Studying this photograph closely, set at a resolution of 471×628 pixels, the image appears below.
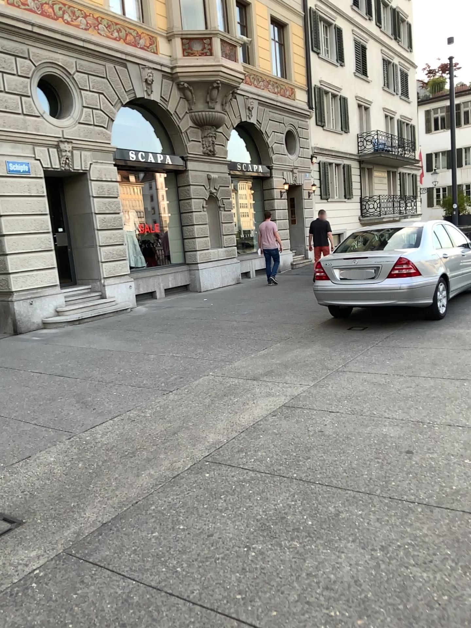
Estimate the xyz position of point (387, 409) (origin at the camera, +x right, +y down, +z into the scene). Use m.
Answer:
(1.17, 0.75, 4.03)

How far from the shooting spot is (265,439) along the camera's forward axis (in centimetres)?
373

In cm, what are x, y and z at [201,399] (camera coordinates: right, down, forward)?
(-32, 79, 472)

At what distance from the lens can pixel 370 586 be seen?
6.89 feet

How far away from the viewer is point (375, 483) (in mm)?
2932

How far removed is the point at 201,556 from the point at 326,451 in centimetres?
127

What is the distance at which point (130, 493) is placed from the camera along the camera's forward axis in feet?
10.2

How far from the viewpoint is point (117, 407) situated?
467cm

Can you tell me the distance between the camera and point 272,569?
2.27 m

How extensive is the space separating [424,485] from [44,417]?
3172 millimetres

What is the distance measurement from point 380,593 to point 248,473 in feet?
4.16

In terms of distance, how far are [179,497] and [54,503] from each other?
0.77 metres

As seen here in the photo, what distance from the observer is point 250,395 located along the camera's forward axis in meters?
4.74

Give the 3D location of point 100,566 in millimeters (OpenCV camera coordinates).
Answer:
(-630, 1180, 2418)

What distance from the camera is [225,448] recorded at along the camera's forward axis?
3.63 m

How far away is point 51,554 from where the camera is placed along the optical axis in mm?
2574
